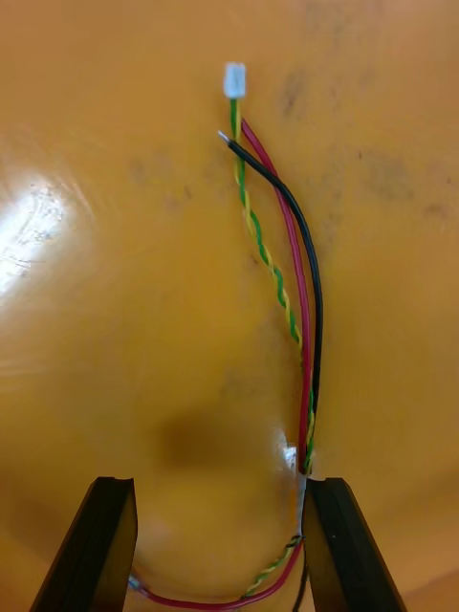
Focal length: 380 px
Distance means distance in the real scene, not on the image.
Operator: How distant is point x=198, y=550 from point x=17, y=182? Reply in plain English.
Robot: I get 0.129 m.
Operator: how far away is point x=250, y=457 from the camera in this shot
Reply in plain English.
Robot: The depth is 0.116 m.
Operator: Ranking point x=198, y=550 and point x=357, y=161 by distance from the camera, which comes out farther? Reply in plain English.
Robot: Point x=198, y=550 is the more distant one.
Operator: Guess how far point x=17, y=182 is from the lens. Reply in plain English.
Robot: Estimated at 0.091 m.
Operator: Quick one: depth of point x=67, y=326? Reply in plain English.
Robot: The depth is 0.104 m.
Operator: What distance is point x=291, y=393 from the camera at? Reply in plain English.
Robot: Estimated at 0.108 m.
